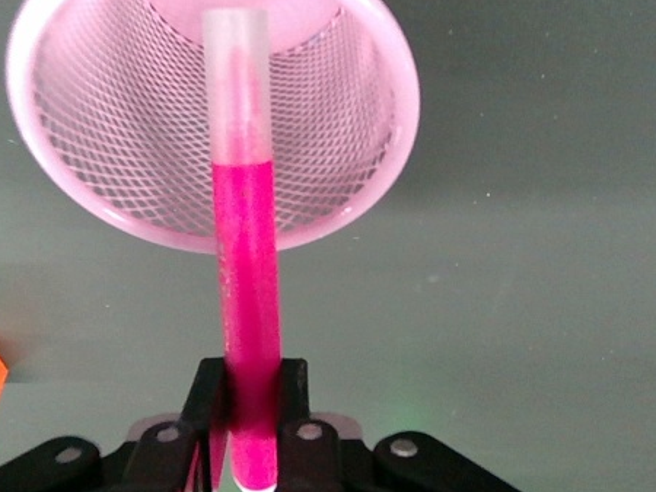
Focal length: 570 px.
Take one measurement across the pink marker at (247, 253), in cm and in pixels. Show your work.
True size ≈ 1.4 cm
Opposite edges: (217, 255), (275, 253)
Size in the image = √((275 - 217)² + (255 - 253)²) = 58 px
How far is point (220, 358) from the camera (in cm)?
16.2
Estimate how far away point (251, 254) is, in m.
0.136
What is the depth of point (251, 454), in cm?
14.9
